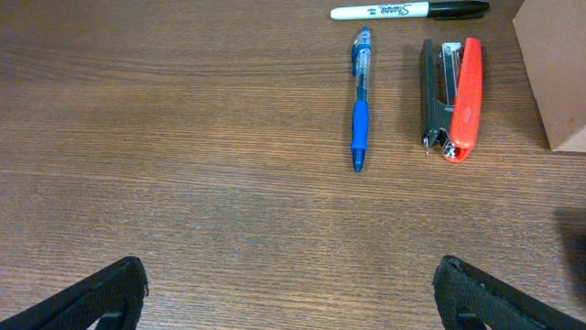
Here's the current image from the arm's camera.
gripper-frame up/down to the blue pen at (x=361, y=49)	up 50mm
the blue pen at (x=361, y=49) offset from gripper (L/R)	right 57mm
gripper advance needed to reach the blue pen at (x=361, y=49)	198mm
